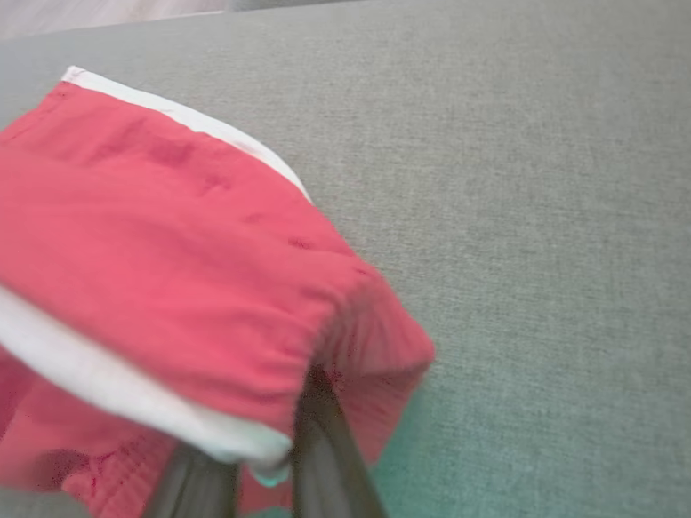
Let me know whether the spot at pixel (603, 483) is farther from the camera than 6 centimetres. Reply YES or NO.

YES

